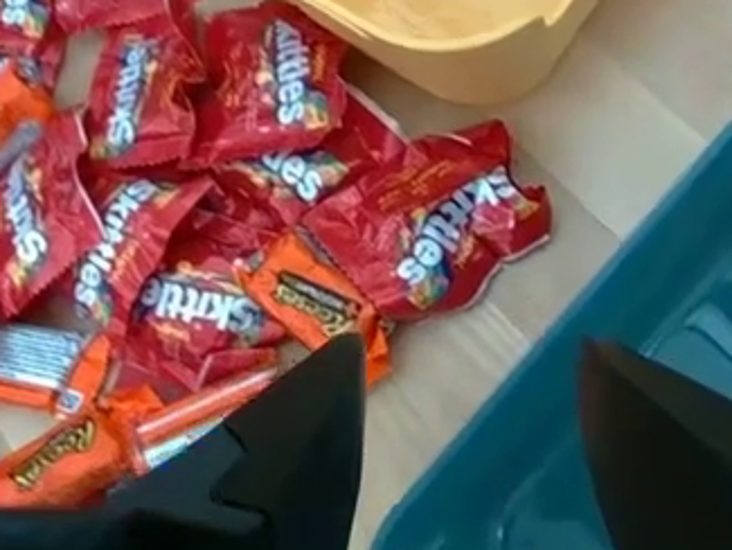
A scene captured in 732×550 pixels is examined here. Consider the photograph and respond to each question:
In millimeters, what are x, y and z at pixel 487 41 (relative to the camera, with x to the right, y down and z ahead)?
(33, -64, 196)

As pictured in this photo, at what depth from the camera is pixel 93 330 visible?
31.1 cm

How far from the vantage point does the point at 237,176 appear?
289 millimetres

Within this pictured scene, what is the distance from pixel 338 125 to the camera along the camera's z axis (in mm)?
281

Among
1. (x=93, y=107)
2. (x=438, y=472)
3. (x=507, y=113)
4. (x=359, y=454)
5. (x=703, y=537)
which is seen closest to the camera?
(x=703, y=537)

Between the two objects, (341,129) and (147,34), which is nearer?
(341,129)

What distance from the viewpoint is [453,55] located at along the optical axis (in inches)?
8.14

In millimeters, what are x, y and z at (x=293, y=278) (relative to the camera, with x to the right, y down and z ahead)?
(-25, 1, 265)

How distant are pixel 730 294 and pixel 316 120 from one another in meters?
0.158

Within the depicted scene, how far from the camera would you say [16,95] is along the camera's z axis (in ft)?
1.055

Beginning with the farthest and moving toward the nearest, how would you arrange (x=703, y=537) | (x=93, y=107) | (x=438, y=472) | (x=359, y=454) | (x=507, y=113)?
(x=93, y=107) > (x=507, y=113) > (x=438, y=472) > (x=359, y=454) > (x=703, y=537)

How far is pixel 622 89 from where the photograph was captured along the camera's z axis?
0.858 ft

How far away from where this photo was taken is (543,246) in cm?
26.1

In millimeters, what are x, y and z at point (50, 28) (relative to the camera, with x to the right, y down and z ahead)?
(-148, -116, 345)

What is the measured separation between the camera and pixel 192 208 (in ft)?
0.968

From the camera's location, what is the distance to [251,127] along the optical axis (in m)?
0.283

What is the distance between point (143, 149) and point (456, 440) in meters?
0.189

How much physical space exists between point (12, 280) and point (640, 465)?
284mm

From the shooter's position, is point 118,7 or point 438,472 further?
point 118,7

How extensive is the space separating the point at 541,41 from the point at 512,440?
121 millimetres

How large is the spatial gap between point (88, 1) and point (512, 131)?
0.207m

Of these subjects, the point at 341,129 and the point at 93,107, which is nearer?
the point at 341,129

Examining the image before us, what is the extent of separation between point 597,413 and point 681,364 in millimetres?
158
